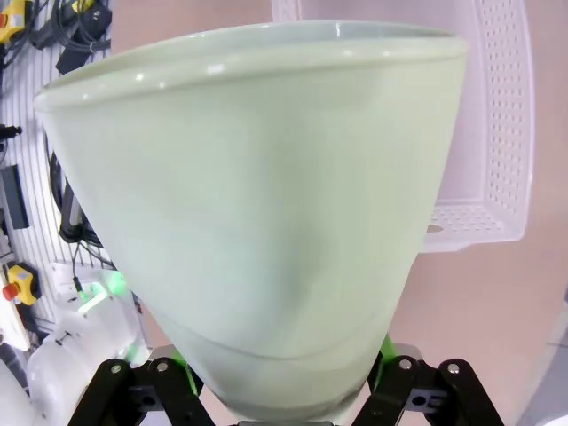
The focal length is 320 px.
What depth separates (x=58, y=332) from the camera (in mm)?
452

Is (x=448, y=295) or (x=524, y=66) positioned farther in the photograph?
(x=448, y=295)

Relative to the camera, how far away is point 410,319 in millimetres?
355

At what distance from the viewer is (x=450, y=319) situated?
34.8cm

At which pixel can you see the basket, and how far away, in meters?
(497, 133), 0.262 meters

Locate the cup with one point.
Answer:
[267, 214]

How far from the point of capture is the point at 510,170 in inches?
9.62

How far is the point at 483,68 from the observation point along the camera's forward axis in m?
0.257

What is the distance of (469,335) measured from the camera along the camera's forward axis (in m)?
0.351

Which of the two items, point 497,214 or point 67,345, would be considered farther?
point 67,345

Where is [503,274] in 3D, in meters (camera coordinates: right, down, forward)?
(0.261, 0.059, 0.320)

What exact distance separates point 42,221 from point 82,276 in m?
0.164

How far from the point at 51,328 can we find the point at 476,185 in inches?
38.33

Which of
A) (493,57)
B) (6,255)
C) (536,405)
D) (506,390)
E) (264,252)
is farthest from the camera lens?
(6,255)

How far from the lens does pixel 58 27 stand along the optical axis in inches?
15.41

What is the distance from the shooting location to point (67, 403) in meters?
0.390

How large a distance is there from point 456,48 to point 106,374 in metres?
0.127

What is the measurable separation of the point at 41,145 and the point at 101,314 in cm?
36.8

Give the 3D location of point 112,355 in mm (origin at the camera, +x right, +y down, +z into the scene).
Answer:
(-332, 250, 526)
